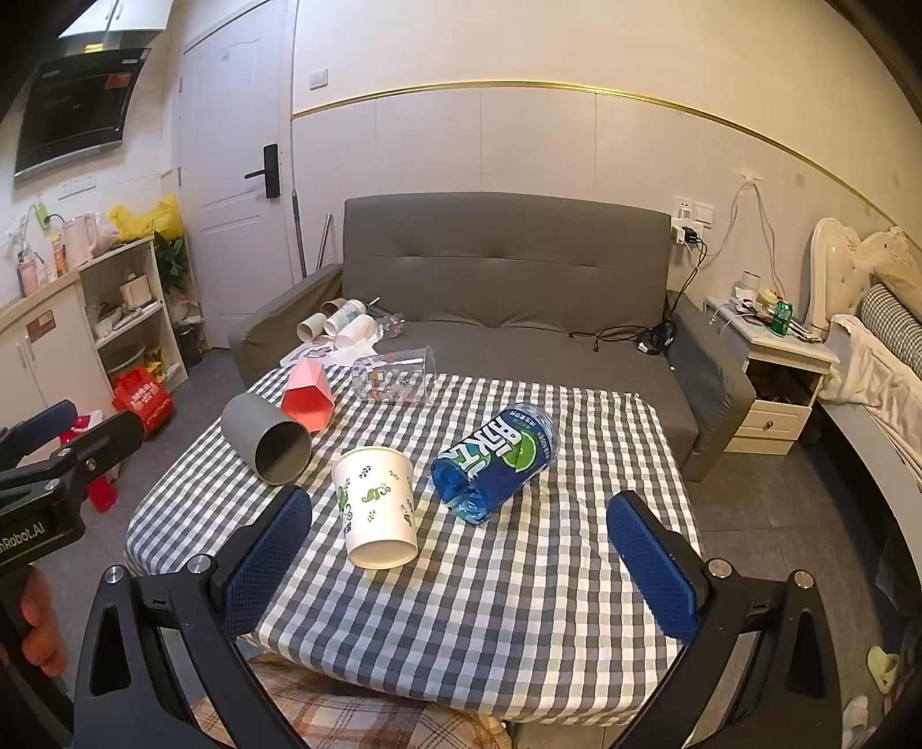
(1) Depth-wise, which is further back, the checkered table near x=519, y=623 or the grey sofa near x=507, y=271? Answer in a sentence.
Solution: Checking the checkered table near x=519, y=623 against the grey sofa near x=507, y=271, the farther from the camera turns out to be the grey sofa.
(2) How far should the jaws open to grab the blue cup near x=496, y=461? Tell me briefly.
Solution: For the blue cup near x=496, y=461, the width is 6.3 centimeters.
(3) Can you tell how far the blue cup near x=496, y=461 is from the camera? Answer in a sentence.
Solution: The blue cup near x=496, y=461 is at a depth of 27.3 centimeters.
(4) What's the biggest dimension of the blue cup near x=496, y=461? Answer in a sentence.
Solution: Lengthwise, the blue cup near x=496, y=461 comes in at around 12.3 centimeters.
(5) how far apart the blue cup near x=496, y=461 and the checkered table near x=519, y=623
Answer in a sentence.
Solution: The distance separating the blue cup near x=496, y=461 and the checkered table near x=519, y=623 is roughly 12.7 centimeters.
